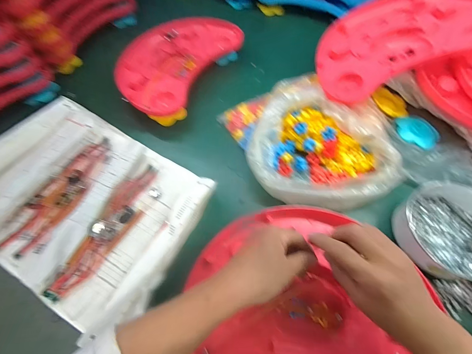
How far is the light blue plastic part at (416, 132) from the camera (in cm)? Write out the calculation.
Edges: (394, 121), (439, 140)
Actual size ≈ 10.2 cm
Size in pixels = √((439 - 394)² + (140 - 121)²) = 49 px
Focal length ≈ 230 px
Distance from the camera = focal length × actual size / size in pixels = 230 × 10.2 / 49 = 47.9 cm
